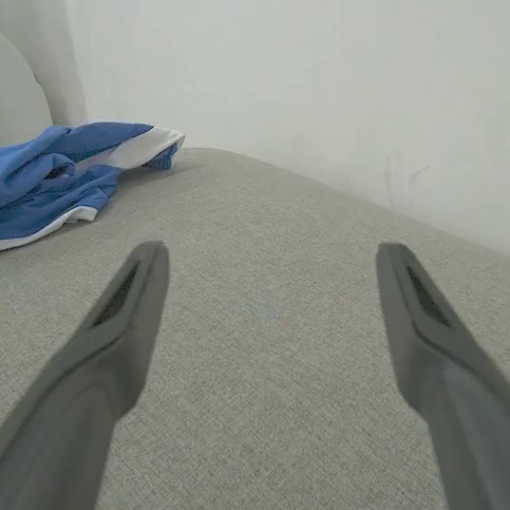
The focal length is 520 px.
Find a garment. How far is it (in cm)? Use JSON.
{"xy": [19, 189], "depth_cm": 41.0}
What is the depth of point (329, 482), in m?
0.217
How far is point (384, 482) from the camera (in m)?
0.216
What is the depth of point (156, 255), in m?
0.103
